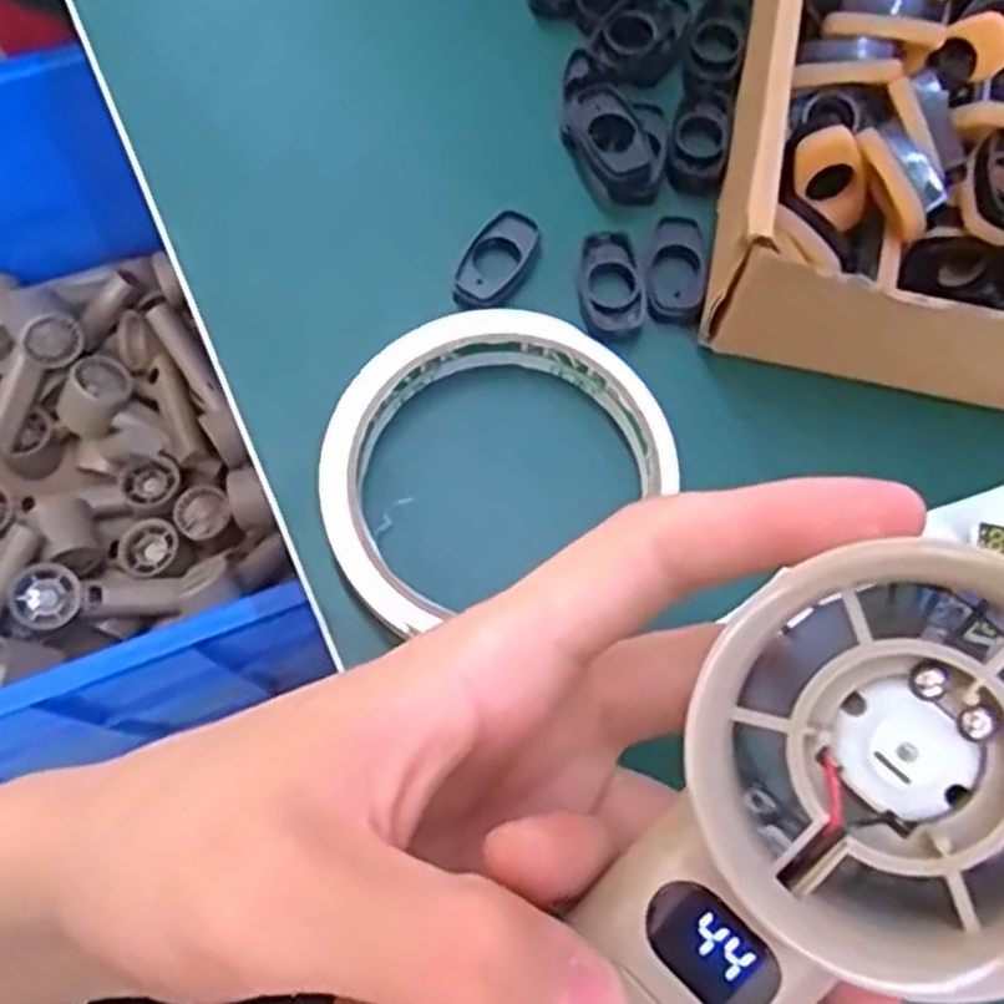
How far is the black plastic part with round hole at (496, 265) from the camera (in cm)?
28.9
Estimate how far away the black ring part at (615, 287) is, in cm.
28.7
